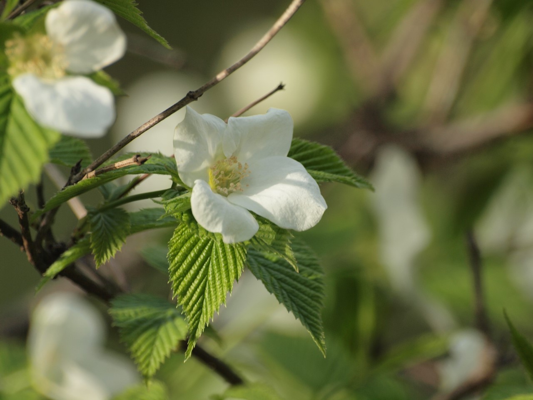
Question: With the gripper opened to 9 cm, will the white flower located at (245, 174) fit between the fingers?
Answer: Yes

Question: What's the physical length of the white petal located at (68, 104)? Answer in a sentence.
Answer: It's about 2.5 cm long.

Question: What would you say the width of the bare twig located at (119, 165) is? Tell me briefly.
Answer: Approximately 0.2 cm.

Question: Looking at the young green leaf located at (202, 276), how wide is it? Answer in a sentence.
Answer: My estimate is 1.8 cm.

Question: Compare the depth of the white petal located at (68, 104) and the white flower located at (245, 174); which is closer to the camera? Tell me briefly.
Answer: The white petal, it seems.

